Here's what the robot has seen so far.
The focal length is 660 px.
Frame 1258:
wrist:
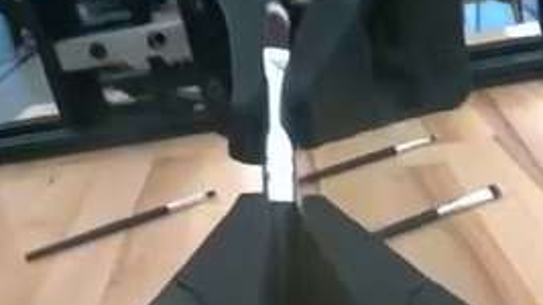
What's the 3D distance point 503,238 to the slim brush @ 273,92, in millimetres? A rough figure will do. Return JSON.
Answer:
{"value_mm": 293}
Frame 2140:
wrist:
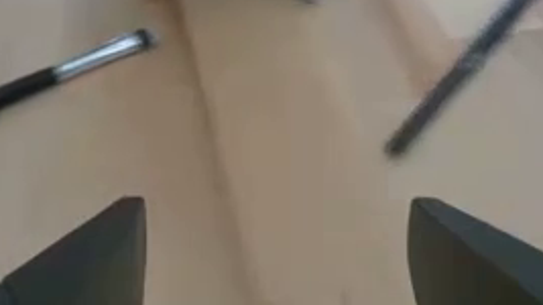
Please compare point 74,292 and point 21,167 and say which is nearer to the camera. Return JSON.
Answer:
{"value": "point 74,292"}
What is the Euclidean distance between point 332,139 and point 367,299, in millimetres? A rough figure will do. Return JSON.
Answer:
{"value_mm": 55}
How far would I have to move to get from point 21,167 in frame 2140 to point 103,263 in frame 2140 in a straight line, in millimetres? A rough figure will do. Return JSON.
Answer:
{"value_mm": 131}
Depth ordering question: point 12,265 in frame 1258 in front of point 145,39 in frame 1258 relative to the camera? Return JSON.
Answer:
{"value": false}
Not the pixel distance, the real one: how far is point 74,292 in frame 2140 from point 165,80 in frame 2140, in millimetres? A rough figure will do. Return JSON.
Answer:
{"value_mm": 160}
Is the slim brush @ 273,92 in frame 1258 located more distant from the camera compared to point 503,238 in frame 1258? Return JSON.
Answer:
{"value": false}
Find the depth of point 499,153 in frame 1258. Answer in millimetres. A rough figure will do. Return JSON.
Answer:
{"value_mm": 482}
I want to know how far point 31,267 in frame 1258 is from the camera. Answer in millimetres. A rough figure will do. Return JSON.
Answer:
{"value_mm": 438}
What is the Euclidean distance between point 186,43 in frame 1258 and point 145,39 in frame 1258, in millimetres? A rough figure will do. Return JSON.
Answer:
{"value_mm": 14}
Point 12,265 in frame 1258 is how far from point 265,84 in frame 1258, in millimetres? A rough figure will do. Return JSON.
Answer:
{"value_mm": 364}
